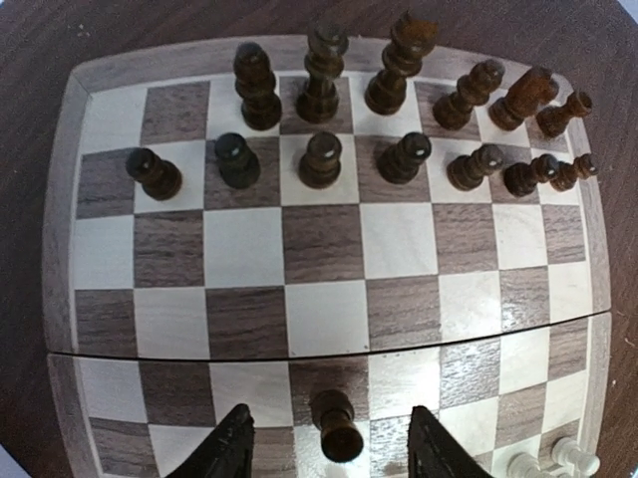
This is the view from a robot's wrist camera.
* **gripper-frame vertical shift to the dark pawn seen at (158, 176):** 0.07 metres up
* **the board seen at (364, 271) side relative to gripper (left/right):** right
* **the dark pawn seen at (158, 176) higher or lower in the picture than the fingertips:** higher
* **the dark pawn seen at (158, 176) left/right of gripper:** left
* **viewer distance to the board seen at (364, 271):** 0.13 metres
